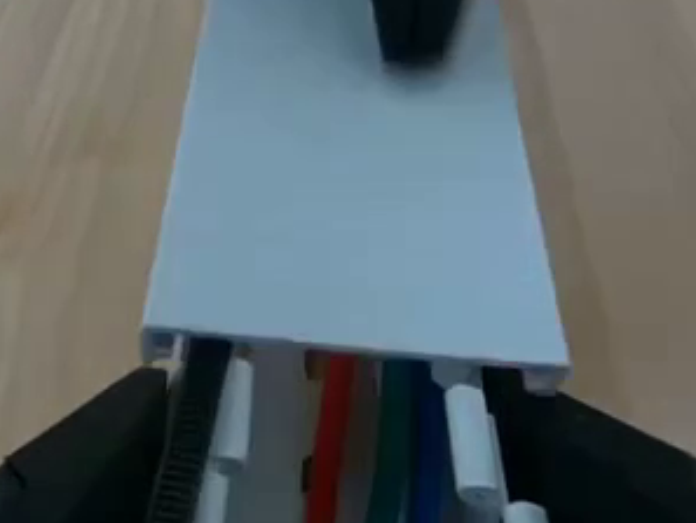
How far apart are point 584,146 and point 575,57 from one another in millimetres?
35

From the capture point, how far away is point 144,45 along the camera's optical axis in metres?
0.197

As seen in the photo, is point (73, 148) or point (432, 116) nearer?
point (432, 116)

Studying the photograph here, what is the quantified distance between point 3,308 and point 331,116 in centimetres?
7.7

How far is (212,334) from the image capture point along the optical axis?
87 mm

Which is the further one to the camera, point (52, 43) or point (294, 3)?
point (52, 43)

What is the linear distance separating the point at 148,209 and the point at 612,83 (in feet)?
0.410

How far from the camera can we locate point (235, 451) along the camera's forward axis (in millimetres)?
81

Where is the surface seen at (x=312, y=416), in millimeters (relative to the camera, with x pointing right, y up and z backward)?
(-7, -28, -136)

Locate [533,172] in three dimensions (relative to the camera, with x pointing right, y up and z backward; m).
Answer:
(0.042, 0.021, -0.182)

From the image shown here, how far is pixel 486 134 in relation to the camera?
11.7cm

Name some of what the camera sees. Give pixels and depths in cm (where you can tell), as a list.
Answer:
- flat white cover (355, 165): 10.8 cm
- cables (383, 505)

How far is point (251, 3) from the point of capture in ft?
0.425

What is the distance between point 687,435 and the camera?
14.4 centimetres

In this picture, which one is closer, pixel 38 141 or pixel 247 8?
pixel 247 8

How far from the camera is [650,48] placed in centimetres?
21.8

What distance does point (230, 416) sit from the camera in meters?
0.084
